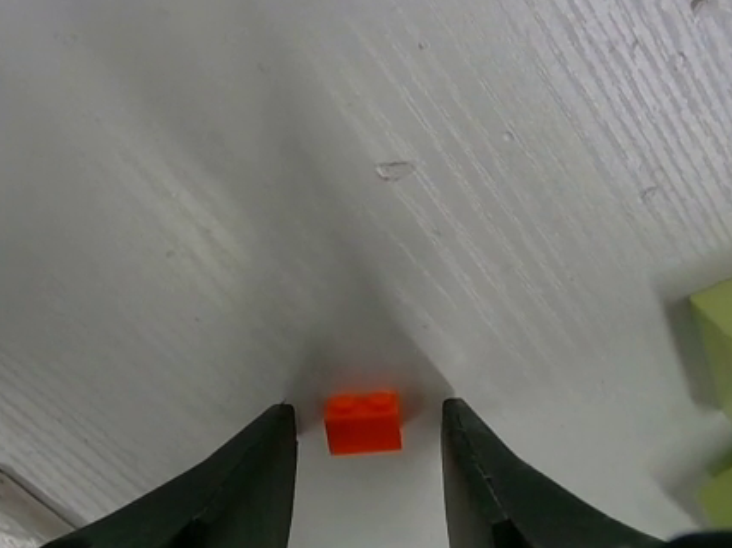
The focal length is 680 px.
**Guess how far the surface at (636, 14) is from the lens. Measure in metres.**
0.117 m

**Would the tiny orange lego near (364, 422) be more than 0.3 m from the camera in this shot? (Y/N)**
N

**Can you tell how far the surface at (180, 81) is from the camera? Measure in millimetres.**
123 mm

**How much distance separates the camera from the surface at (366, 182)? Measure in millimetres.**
129 mm

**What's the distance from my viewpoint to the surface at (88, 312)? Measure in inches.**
5.5 in

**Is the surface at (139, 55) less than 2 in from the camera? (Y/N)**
N

